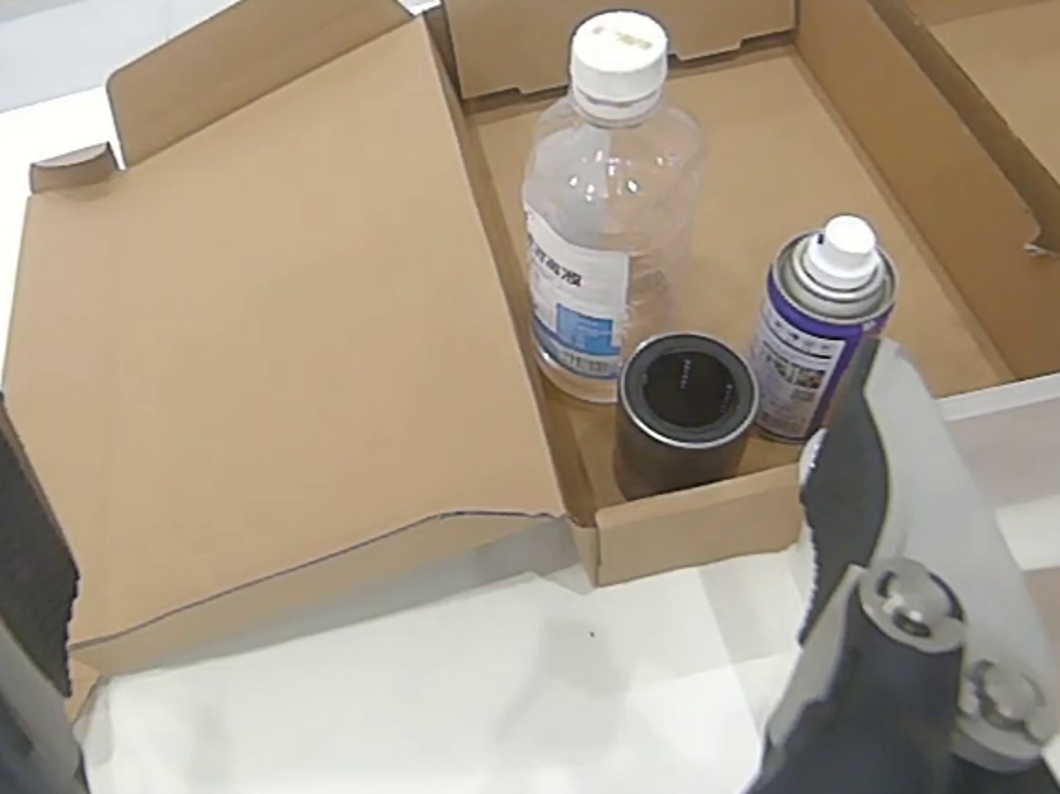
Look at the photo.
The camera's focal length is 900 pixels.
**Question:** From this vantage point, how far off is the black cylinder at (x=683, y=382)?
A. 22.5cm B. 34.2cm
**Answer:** B

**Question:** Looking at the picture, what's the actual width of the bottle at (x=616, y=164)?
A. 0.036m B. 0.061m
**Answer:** B

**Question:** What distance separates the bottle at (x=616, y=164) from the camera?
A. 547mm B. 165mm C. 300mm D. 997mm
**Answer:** C

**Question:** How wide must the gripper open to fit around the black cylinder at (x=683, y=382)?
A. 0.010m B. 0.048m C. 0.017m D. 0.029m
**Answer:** B

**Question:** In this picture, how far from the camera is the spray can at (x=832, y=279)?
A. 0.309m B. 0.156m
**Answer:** A

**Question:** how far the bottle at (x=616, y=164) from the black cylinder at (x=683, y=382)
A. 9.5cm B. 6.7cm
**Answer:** A

